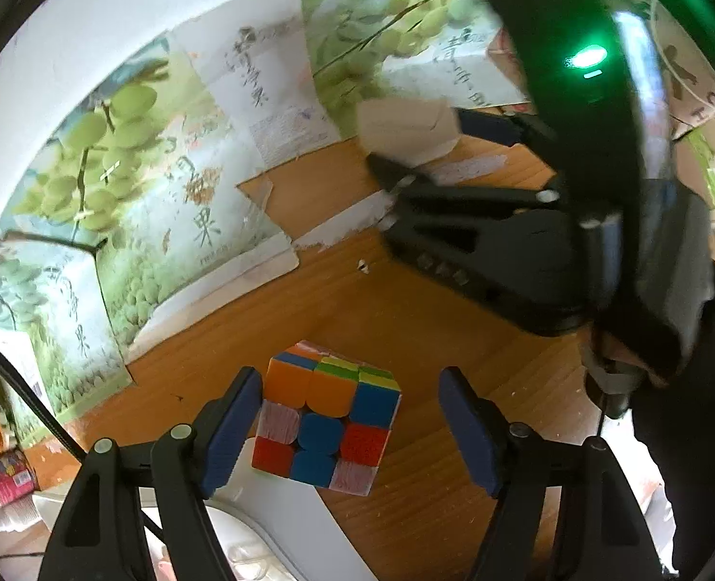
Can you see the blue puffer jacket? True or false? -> false
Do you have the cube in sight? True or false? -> true
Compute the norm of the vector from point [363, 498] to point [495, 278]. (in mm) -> 167
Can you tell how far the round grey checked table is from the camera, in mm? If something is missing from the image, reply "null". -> null
